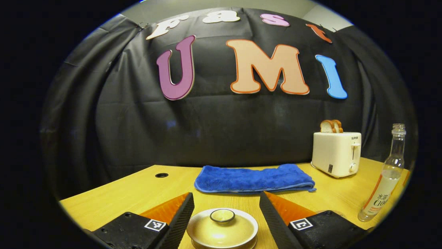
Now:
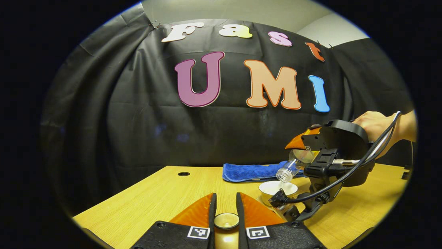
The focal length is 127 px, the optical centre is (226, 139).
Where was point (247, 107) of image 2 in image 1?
[233, 95]
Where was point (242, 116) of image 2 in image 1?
[229, 106]
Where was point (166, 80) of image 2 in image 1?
[149, 75]
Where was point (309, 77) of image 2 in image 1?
[316, 56]
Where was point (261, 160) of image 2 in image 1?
[259, 160]
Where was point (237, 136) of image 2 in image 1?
[225, 131]
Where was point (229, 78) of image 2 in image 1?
[212, 63]
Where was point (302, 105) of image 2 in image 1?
[310, 89]
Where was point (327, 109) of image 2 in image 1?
[344, 94]
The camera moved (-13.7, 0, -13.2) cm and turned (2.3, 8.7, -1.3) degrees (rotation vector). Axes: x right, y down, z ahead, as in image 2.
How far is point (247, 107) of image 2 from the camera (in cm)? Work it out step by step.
Match in image 1: (233, 95)
Lens distortion: too large to triangulate
Depth ≈ 61.1 cm
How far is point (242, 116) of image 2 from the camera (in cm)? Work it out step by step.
Match in image 1: (229, 106)
Lens distortion: too large to triangulate
Depth ≈ 61.6 cm
